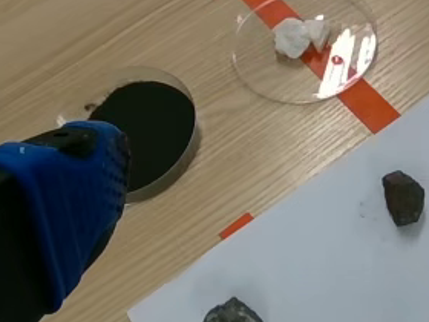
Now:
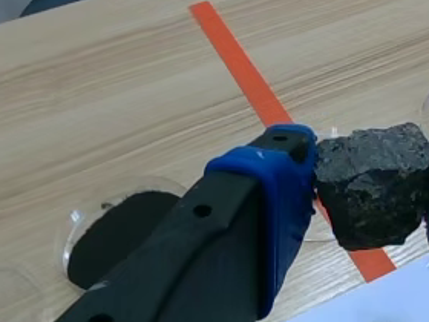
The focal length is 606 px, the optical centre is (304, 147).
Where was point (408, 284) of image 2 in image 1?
[416, 127]
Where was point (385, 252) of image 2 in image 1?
[386, 100]
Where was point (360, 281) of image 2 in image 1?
[367, 134]
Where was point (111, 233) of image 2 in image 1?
hidden
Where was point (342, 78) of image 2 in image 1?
out of view
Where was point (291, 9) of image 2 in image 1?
out of view
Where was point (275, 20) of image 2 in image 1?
out of view
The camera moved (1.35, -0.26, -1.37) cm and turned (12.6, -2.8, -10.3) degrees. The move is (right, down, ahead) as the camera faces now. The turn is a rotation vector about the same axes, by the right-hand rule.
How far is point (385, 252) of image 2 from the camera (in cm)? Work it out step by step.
In image 1: (386, 100)
Lens distortion: small
With the camera's turn undone = (386, 100) rotated by (-12.6, 2.8, 10.3) degrees = (412, 252)
Parallax in x = 412 − 385 = 27 px
Pixels from centre = 412 − 304 = 108 px
Depth = (focal length × move right − pixels from centre × move ahead) / parallax = (606 × 1.35 − 108 × (-1.37)) / 27 = (818.1 − (-147.96)) / 27 = 966.06 / 27 = 35.8 cm
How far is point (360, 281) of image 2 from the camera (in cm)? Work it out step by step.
In image 1: (367, 134)
Lens distortion: small
With the camera's turn undone = (367, 134) rotated by (-12.6, 2.8, 10.3) degrees = (388, 283)
Parallax in x = 388 − 360 = 28 px
Pixels from centre = 388 − 304 = 84 px
Depth = (focal length × move right − pixels from centre × move ahead) / parallax = (606 × 1.35 − 84 × (-1.37)) / 28 = (818.1 − (-115.08)) / 28 = 933.18 / 28 = 33.3 cm
